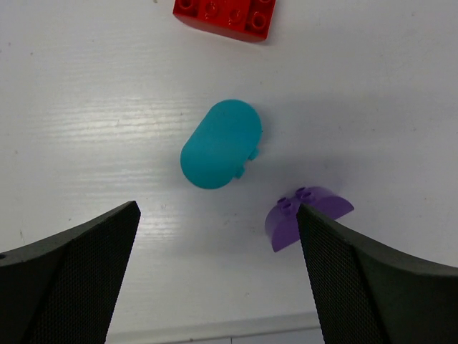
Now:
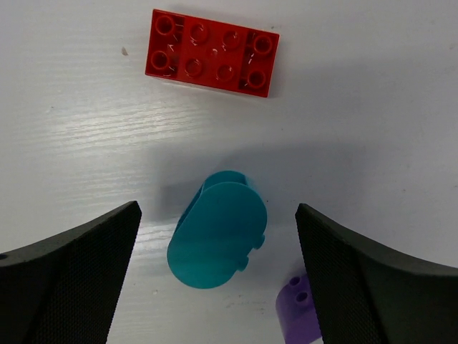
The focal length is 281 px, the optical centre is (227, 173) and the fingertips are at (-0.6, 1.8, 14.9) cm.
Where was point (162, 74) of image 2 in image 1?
[186, 15]
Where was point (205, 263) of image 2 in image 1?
[210, 165]
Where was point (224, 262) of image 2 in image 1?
[225, 165]
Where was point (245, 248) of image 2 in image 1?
[242, 156]
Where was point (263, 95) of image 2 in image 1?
[263, 37]
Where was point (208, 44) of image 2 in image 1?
out of view
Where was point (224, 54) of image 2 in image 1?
[234, 1]
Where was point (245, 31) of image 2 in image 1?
out of view
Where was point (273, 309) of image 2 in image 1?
[263, 228]
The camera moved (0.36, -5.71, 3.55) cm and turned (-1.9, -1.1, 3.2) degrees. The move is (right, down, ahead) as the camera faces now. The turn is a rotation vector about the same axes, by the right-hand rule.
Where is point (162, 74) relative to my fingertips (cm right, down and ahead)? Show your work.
In image 1: (186, 15)
Lens distortion: small
Corrected for the turn = (186, 15) rotated by (1.9, 1.1, -3.2) degrees = (182, 5)
Shift in y = 5 - 74 = -69 px
Pixels from centre = 5 - 173 = -168 px
Depth = (focal length × move down - pixels from centre × move ahead) / shift = (281 × (-5.71) - (-168) × 3.55) / (-69) = (-1604.51 - (-596.4)) / (-69) = -1008.11 / (-69) = 14.6 cm
Right of the camera = (x - centre x) × depth / focal length = (162 - 227) × 14.6 / 281 = -3.4 cm
Down from the camera = (y - centre y) × depth / focal length = (74 - 173) × 14.6 / 281 = -5.1 cm
From the fingertips = (right, down, depth) - fingertips = (-3.4, -5.1, 14.6) - (-0.6, 1.8, 14.9) = (-2.8, -6.9, -0.3) cm
Would the fingertips close on that exact spot? no
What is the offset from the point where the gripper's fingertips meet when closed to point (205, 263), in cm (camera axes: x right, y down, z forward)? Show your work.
In image 1: (210, 165)
Lens distortion: small
Corrected for the turn = (210, 165) rotated by (1.9, 1.1, -3.2) degrees = (215, 156)
Shift in y = 156 - 263 = -107 px
Pixels from centre = 156 - 173 = -17 px
Depth = (focal length × move down - pixels from centre × move ahead) / shift = (281 × (-5.71) - (-17) × 3.55) / (-107) = (-1604.51 - (-60.35)) / (-107) = -1544.16 / (-107) = 14.4 cm
Right of the camera = (x - centre x) × depth / focal length = (205 - 227) × 14.4 / 281 = -1.1 cm
Down from the camera = (y - centre y) × depth / focal length = (263 - 173) × 14.4 / 281 = 4.6 cm
From the fingertips = (right, down, depth) - fingertips = (-1.1, 4.6, 14.4) - (-0.6, 1.8, 14.9) = (-0.5, 2.8, -0.5) cm
Would the fingertips close on that exact spot? maybe
